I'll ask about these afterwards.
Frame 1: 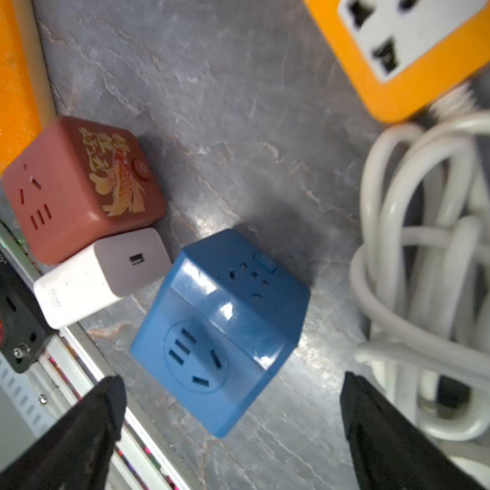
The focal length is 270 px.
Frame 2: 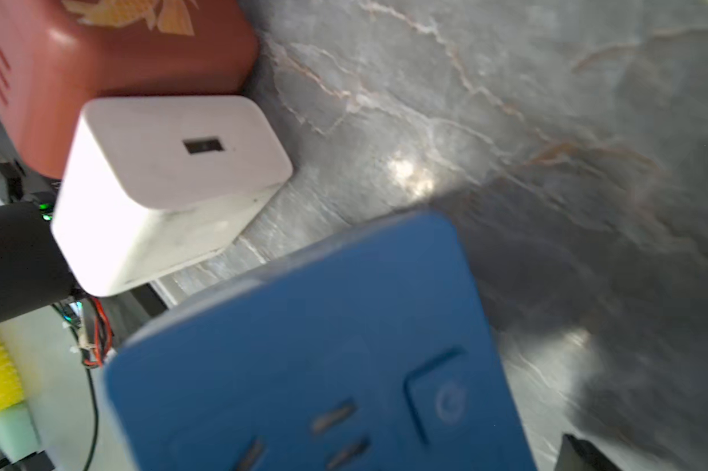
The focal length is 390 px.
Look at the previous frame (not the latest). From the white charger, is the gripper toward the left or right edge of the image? right
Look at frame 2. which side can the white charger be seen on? left
